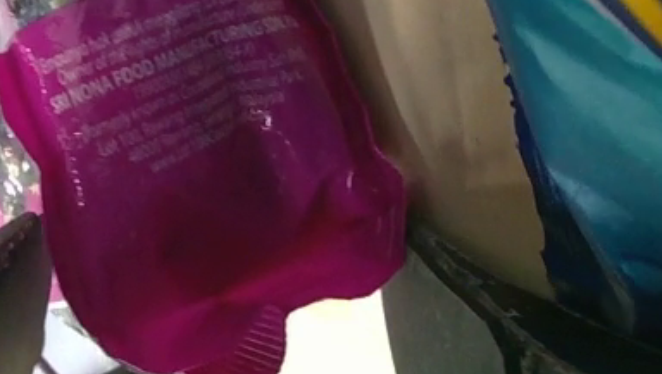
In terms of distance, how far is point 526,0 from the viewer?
0.086 meters

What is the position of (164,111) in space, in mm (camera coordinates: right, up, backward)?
(-26, 12, -114)

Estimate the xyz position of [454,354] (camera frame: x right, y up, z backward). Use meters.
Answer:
(0.016, -0.022, -0.105)

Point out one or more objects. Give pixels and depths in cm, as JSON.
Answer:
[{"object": "loose purple bag", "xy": [193, 100], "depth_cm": 11.5}]

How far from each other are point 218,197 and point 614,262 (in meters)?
0.056

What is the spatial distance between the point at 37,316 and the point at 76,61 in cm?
4.9

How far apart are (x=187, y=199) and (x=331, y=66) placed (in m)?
0.034

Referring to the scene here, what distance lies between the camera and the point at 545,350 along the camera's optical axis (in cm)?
8.5

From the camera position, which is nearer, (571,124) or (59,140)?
(571,124)

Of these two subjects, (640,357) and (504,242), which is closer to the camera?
(640,357)

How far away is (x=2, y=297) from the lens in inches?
4.30

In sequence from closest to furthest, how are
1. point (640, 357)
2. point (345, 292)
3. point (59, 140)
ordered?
1. point (640, 357)
2. point (59, 140)
3. point (345, 292)

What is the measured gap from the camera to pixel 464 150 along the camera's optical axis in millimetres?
124

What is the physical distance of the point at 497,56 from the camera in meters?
0.107

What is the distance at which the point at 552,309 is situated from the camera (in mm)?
100

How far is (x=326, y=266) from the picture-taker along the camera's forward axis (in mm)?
124

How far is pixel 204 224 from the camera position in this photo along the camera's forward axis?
11.6 cm
